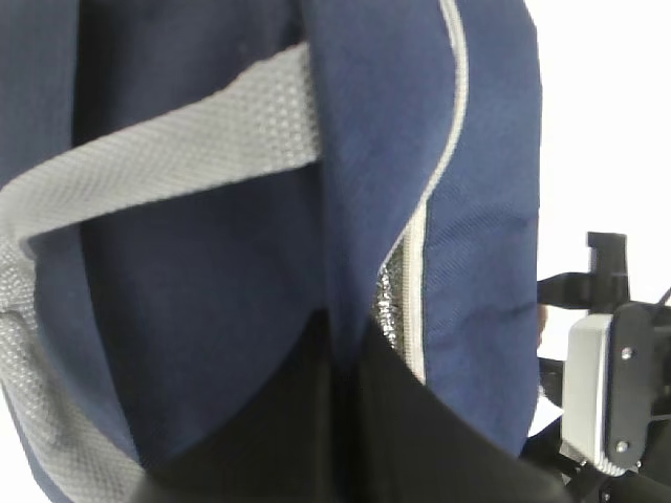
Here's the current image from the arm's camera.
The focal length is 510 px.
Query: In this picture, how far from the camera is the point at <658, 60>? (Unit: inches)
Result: 23.3 in
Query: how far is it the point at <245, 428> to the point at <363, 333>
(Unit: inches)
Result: 1.5 in
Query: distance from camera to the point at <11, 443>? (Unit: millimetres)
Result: 274 mm
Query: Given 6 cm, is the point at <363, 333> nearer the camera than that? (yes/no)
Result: no
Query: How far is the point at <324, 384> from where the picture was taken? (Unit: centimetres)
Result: 8.6 cm
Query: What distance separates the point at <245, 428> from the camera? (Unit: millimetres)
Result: 71 mm
